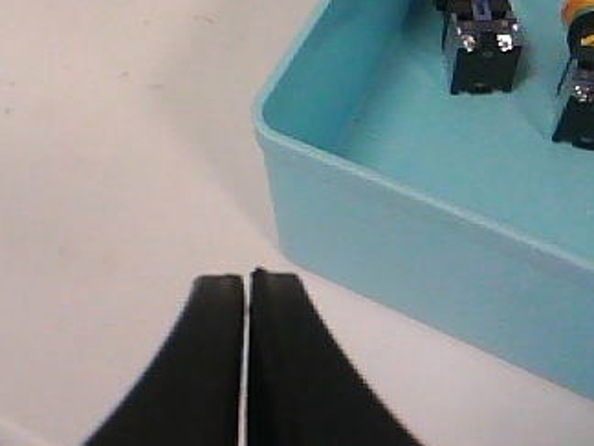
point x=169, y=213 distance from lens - 42.6 centimetres.
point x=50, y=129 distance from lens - 44.7 centimetres.
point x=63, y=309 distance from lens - 40.0 centimetres.
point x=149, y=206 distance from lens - 42.7 centimetres.
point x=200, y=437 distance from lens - 7.7 centimetres.
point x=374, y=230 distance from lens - 33.9 centimetres.
